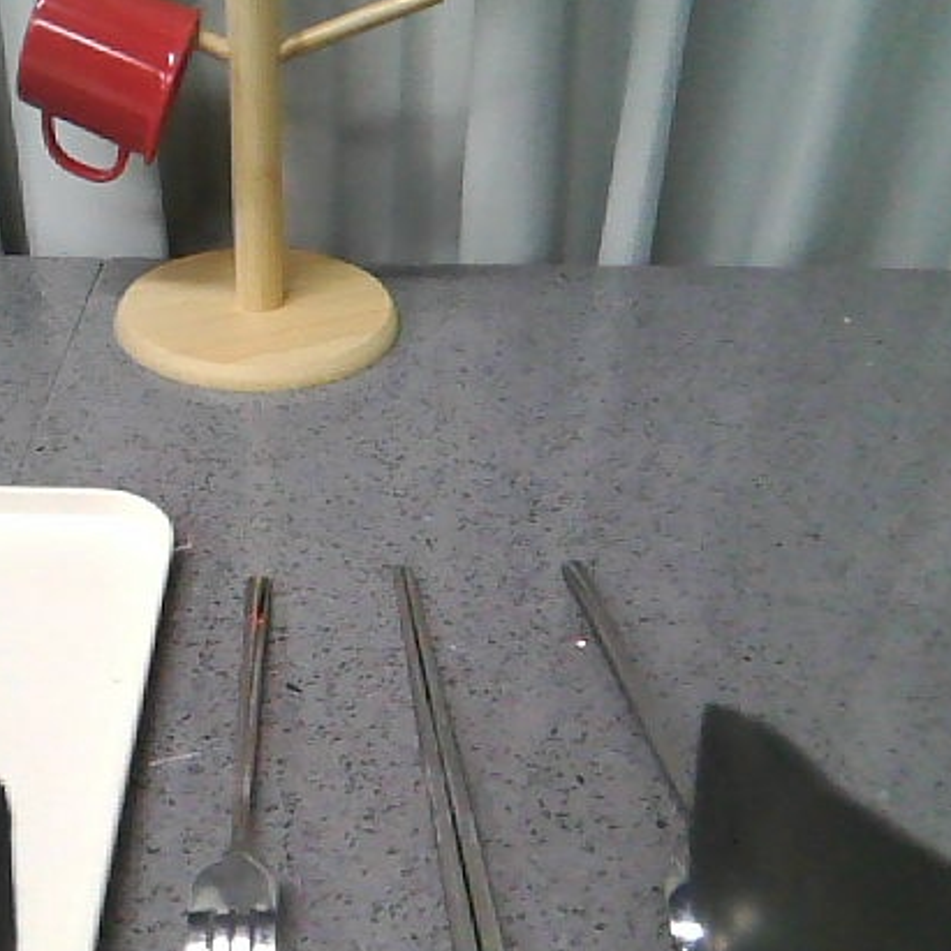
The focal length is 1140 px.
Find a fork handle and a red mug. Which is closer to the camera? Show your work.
Fork handle: at (260, 586), depth ≈ 43.1 cm
Red mug: at (105, 59), depth ≈ 51.3 cm
Comparison: 43.1 < 51.3
Closer: fork handle
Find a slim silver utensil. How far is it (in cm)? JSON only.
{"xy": [234, 896], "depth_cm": 31.1}
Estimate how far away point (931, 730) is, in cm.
38.0
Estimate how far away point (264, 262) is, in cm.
58.7
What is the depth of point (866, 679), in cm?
39.9
